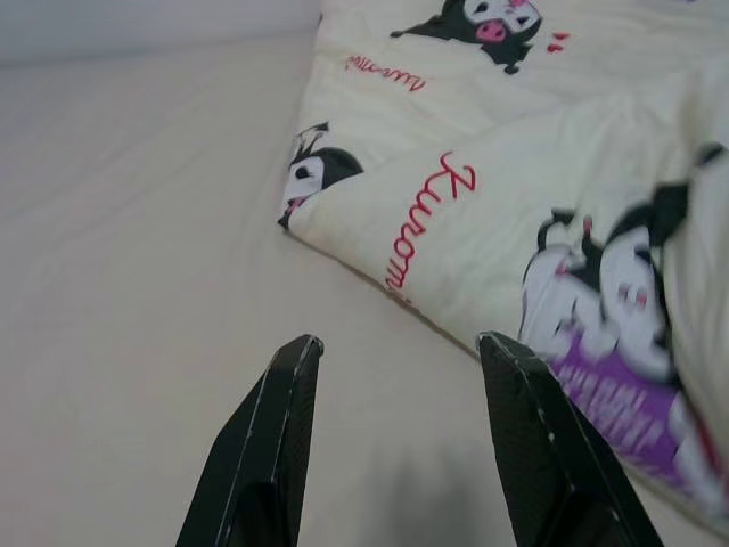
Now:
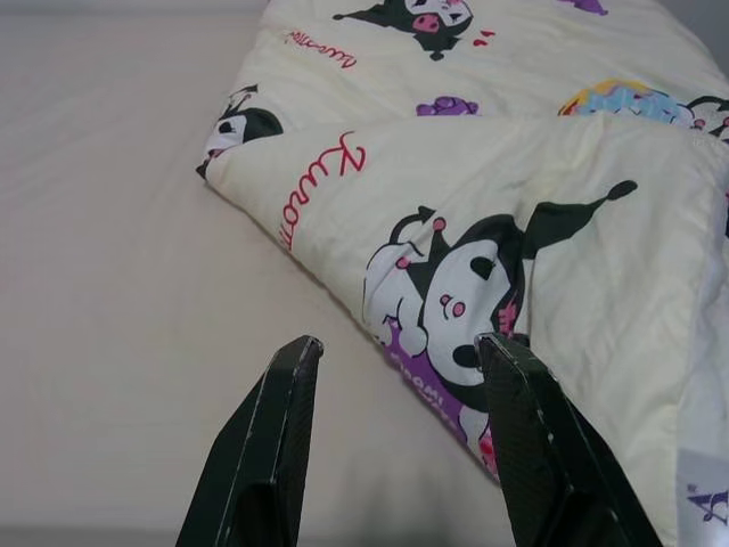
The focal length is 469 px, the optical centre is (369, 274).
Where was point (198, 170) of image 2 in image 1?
[280, 222]
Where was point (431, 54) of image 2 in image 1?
[504, 67]
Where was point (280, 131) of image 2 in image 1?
[360, 170]
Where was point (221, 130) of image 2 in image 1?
[298, 176]
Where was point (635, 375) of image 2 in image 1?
out of view
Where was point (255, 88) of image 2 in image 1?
[326, 126]
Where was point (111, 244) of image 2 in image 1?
[201, 306]
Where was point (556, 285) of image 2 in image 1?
out of view
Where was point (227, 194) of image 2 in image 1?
[313, 244]
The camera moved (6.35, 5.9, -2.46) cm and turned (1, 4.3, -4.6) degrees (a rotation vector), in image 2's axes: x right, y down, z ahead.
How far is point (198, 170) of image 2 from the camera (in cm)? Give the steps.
In image 1: (280, 222)
Lens distortion: small
Corrected for the turn = (280, 222) rotated by (-1, -4.3, 4.6) degrees = (247, 221)
Shift in y = 221 − 170 = 51 px
Pixels from centre = 221 − 274 = -53 px
Depth = (focal length × move down − pixels from centre × move ahead) / shift = (469 × 5.9 − (-53) × (-2.46)) / 51 = (2767.1 − 130.38) / 51 = 2636.72 / 51 = 51.7 cm
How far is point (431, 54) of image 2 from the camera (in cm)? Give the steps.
In image 1: (504, 67)
Lens distortion: small
Corrected for the turn = (504, 67) rotated by (-1, -4.3, 4.6) degrees = (481, 90)
Shift in x = 481 − 431 = 50 px
Pixels from centre = 481 − 369 = 112 px
Depth = (focal length × move right − pixels from centre × move ahead) / shift = (469 × 6.35 − 112 × (-2.46)) / 50 = (2978.15 − (-275.52)) / 50 = 3253.67 / 50 = 65.1 cm
